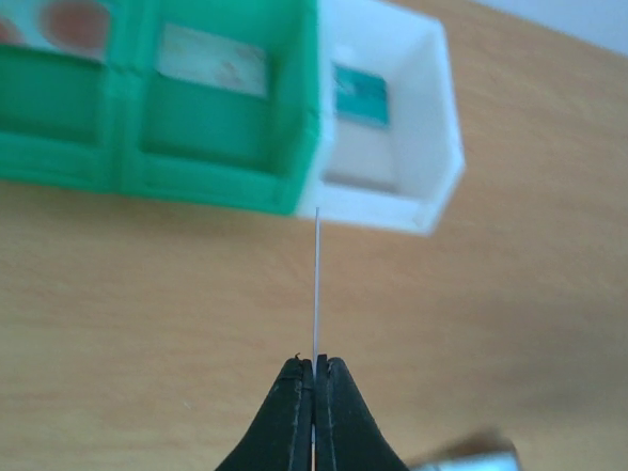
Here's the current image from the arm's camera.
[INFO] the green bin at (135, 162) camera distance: 25.5 centimeters.
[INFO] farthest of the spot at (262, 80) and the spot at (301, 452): The spot at (262, 80).
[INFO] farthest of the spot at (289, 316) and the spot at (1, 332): The spot at (289, 316).
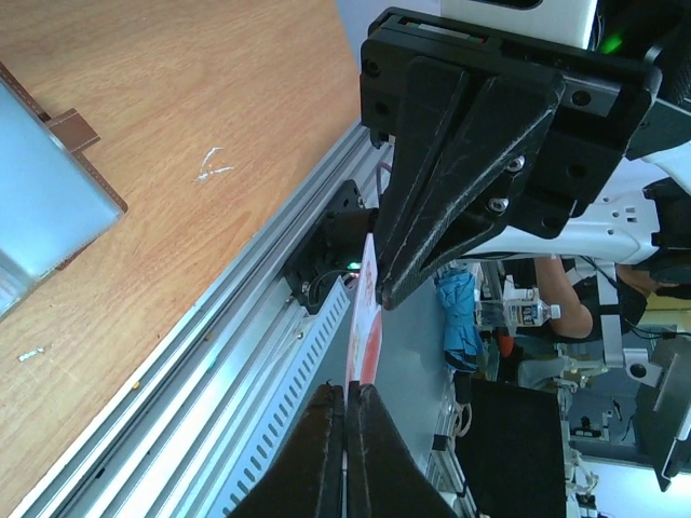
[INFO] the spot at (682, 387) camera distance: 57.4 centimeters.
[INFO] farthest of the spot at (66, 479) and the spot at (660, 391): The spot at (660, 391).
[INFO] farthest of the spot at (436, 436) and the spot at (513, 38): The spot at (436, 436).
